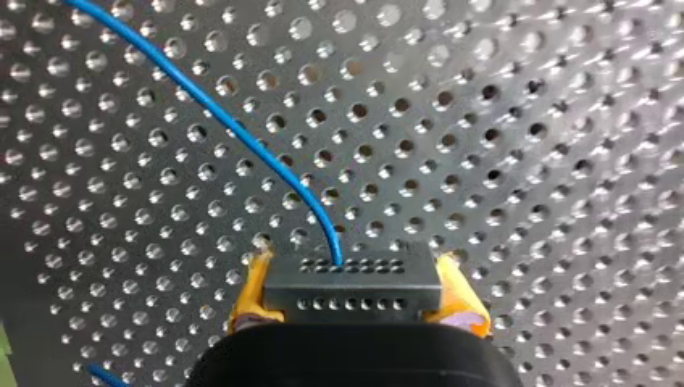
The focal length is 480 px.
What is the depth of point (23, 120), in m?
0.245
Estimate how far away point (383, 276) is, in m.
0.115
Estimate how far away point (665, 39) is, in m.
0.208
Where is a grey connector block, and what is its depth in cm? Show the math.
Position in the image: (381, 289)
Edge pixels: (265, 282), (439, 282)
Span in pixels = 439 - 265 = 174 px
True span ≈ 4.0 cm
Depth = focal length * true span / span in pixels = 480 * 4.0 / 174 = 11.0 cm
